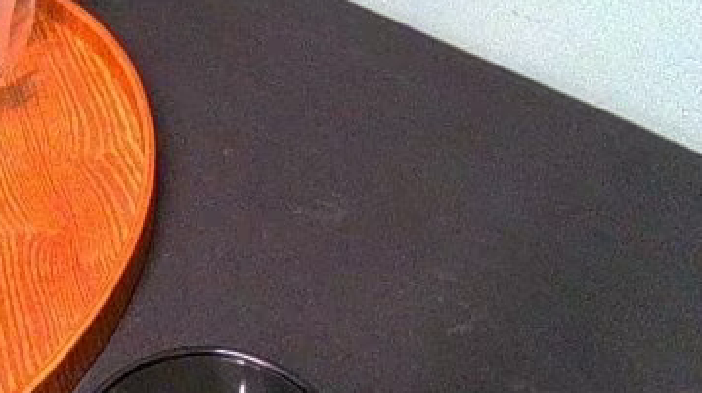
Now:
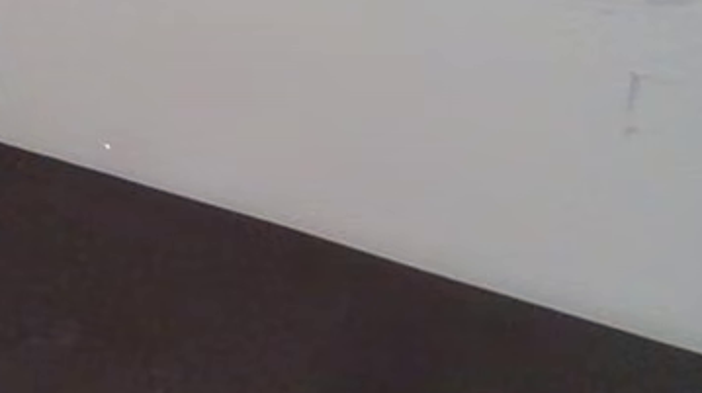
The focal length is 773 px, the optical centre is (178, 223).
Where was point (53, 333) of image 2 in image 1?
[320, 204]
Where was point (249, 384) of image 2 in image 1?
[548, 305]
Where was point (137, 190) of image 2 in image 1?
[426, 43]
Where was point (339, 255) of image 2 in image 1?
[678, 158]
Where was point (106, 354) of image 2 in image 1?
[379, 239]
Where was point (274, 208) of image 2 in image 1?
[598, 87]
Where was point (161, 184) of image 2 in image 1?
[454, 39]
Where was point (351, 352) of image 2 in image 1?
[684, 288]
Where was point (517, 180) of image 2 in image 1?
out of view
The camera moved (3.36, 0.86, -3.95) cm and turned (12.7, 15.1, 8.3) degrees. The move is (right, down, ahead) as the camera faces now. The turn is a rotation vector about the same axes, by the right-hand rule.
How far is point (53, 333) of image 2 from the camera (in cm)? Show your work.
In image 1: (320, 204)
Lens distortion: small
With the camera's turn undone = (320, 204) rotated by (-12.7, -15.1, -8.3) degrees = (123, 371)
Disparity in x = 123 − 53 = 70 px
Pixels from centre = 123 − 178 = -55 px
Depth = (focal length × move right − pixels from centre × move ahead) ÷ disparity = (773 × 3.36 − (-55) × (-3.95)) ÷ 70 = (2597.28 − 217.25) ÷ 70 = 2380.03 ÷ 70 = 34.0 cm
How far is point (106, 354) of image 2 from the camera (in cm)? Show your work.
In image 1: (379, 239)
Lens distortion: small
With the camera's turn undone = (379, 239) rotated by (-12.7, -15.1, -8.3) degrees = (186, 396)
Disparity in x = 186 − 106 = 80 px
Pixels from centre = 186 − 178 = 8 px
Depth = (focal length × move right − pixels from centre × move ahead) ÷ disparity = (773 × 3.36 − 8 × (-3.95)) ÷ 80 = (2597.28 − (-31.6)) ÷ 80 = 2628.88 ÷ 80 = 32.9 cm
